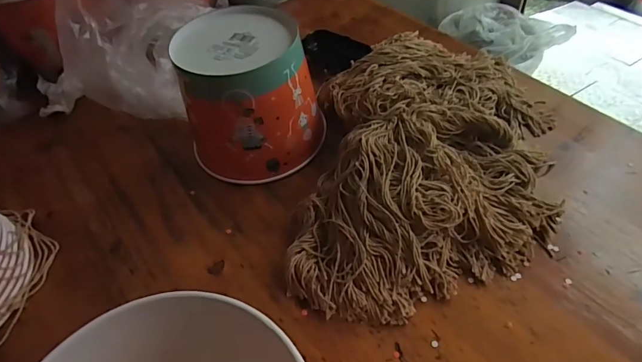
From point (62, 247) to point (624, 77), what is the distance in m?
2.06

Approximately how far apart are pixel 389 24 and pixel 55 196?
52.4cm

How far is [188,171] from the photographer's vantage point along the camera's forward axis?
1.552ft

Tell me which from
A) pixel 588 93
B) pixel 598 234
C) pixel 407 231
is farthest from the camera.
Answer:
pixel 588 93

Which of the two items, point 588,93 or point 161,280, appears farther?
point 588,93

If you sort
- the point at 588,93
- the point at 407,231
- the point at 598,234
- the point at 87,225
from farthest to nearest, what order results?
the point at 588,93, the point at 87,225, the point at 598,234, the point at 407,231

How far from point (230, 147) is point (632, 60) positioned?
6.759 ft

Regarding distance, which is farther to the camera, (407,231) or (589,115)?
(589,115)

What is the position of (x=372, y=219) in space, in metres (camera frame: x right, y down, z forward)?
(0.045, 0.034, 0.356)

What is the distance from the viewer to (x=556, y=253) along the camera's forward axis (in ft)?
1.22

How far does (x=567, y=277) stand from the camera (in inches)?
14.05

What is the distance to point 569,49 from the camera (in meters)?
1.75

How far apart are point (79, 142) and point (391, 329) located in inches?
17.29

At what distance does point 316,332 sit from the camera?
1.152ft

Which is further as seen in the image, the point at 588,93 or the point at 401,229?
the point at 588,93

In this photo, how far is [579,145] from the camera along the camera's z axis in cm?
44.9

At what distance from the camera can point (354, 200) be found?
37.3 cm

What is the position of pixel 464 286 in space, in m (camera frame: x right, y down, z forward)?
(0.130, 0.095, 0.360)

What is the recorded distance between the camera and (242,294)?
378 mm

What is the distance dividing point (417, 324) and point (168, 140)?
35.9 centimetres

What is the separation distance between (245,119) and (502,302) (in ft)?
0.95

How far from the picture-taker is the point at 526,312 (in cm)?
34.2

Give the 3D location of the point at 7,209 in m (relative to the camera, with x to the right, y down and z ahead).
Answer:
(-0.343, 0.032, 0.456)
